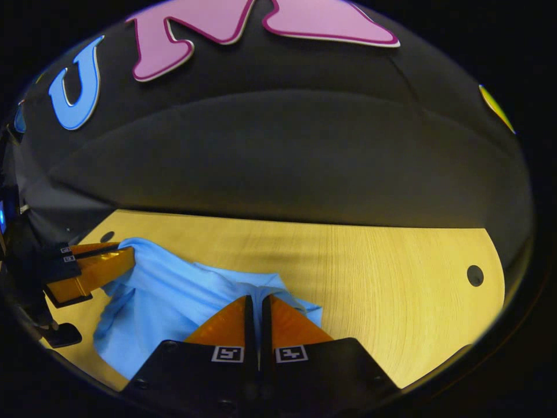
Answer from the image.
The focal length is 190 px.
Estimate depth: the wooden table near column 393, row 278. Report lengths in millimeters. -> 213
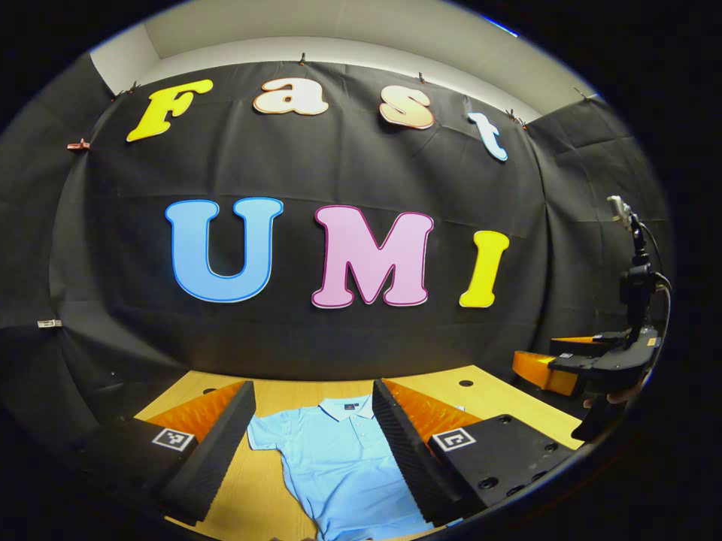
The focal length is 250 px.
Estimate depth: the surface at column 116, row 303. Report lengths in millimeters. -> 441
